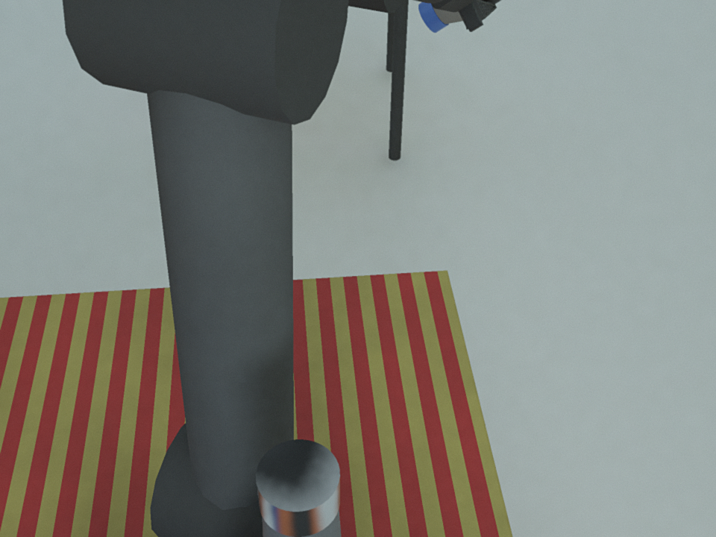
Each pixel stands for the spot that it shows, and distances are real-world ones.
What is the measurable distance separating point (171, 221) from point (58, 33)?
227.7 cm

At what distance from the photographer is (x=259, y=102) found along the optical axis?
0.29m

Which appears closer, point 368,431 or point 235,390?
point 235,390

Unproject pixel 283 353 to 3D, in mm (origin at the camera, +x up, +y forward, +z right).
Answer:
(-38, 389, -33)

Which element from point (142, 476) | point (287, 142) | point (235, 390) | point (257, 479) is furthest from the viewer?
point (142, 476)

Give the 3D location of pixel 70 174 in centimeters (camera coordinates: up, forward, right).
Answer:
(20.9, 194.7, -63.7)

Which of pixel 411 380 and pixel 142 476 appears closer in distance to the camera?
pixel 142 476

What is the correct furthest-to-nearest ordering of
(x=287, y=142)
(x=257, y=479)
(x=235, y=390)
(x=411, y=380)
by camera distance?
(x=411, y=380) > (x=235, y=390) > (x=287, y=142) > (x=257, y=479)

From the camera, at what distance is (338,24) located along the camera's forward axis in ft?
1.05

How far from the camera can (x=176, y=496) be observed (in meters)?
0.45

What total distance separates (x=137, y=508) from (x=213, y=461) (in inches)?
10.02

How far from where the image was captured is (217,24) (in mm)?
271

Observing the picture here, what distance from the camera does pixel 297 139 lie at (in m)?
2.05

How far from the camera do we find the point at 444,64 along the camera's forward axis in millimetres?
2298

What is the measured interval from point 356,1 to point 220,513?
320 mm

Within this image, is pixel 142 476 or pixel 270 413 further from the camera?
pixel 142 476

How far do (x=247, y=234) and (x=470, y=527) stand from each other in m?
0.38

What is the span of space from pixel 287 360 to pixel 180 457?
3.80 inches

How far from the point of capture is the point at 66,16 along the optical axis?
28.7 cm

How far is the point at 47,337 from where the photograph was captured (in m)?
0.76

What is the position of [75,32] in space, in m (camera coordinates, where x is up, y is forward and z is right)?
(0.078, 0.289, -0.093)

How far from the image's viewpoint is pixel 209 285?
0.35 m

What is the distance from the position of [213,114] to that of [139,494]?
0.43m
